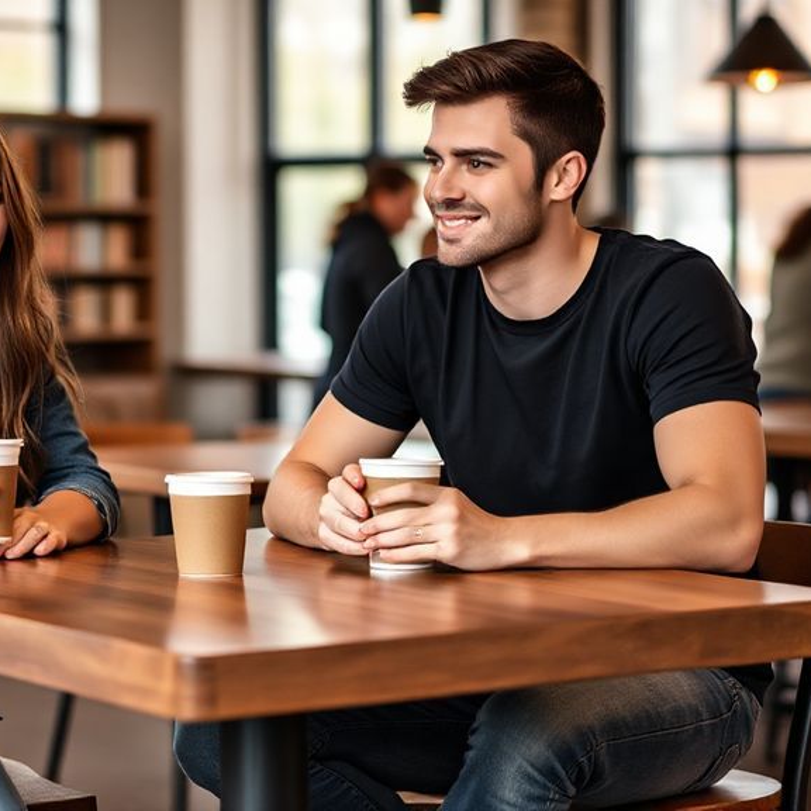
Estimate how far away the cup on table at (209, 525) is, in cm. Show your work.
Edge pixels: (209, 472), (209, 579)
Actual size ~ 10.3 cm
Size in the image = 579 - 472 = 107 px
Focal length ~ 1940 px
Depth = focal length * actual size / size in the image = 1940 * 10.3 / 107 = 186.7 cm
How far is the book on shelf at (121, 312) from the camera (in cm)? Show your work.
Edge pixels: (122, 283), (123, 335)
Actual size ~ 24.6 cm
Size in the image = sqrt((123 - 122)**2 + (335 - 283)**2) = 52 px
Depth = focal length * actual size / size in the image = 1940 * 24.6 / 52 = 917.8 cm
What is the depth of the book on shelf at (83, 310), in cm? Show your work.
Edge pixels: (85, 284), (85, 335)
Actual size ~ 24.5 cm
Size in the image = 335 - 284 = 51 px
Depth = focal length * actual size / size in the image = 1940 * 24.5 / 51 = 932.0 cm
